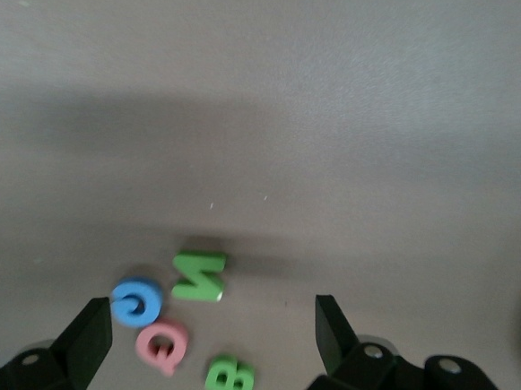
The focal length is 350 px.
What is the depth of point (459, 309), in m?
0.22
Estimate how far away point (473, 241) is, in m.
0.21
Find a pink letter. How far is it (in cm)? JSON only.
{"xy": [163, 358], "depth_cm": 22.9}
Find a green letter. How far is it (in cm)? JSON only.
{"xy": [196, 264], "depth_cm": 21.4}
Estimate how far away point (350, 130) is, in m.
0.20
